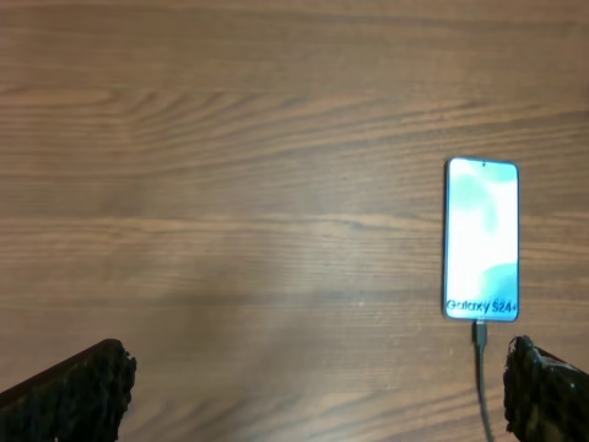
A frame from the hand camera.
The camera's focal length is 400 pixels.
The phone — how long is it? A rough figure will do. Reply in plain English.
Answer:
From one end to the other, the phone is roughly 6 inches.
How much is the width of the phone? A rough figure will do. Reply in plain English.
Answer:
A gripper closing on the phone needs an opening of about 3 inches.
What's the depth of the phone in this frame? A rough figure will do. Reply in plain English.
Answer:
The depth of the phone is 16 inches.
